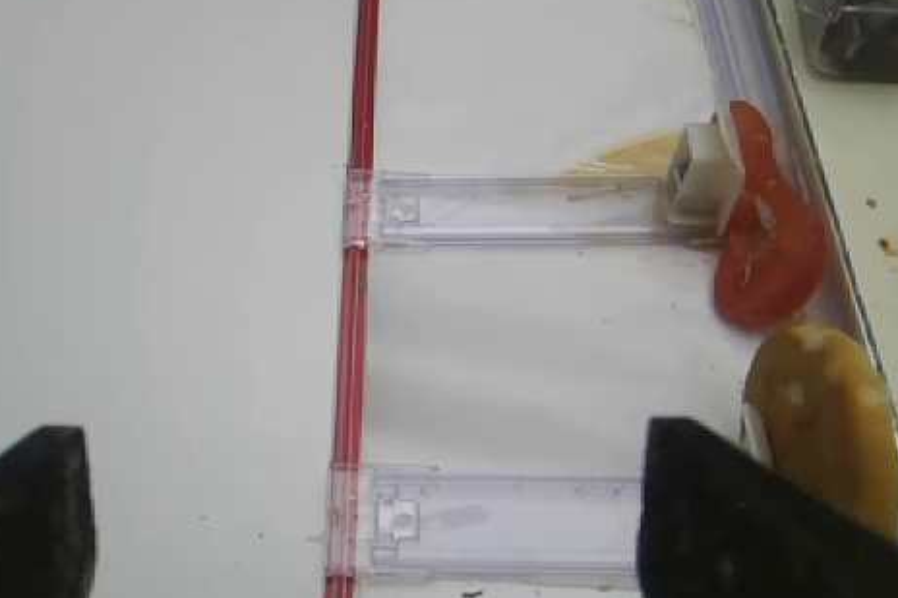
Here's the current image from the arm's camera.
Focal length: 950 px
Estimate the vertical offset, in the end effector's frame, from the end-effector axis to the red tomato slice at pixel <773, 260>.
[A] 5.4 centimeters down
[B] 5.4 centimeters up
[A]
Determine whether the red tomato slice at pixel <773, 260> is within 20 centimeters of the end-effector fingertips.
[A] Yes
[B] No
[B]
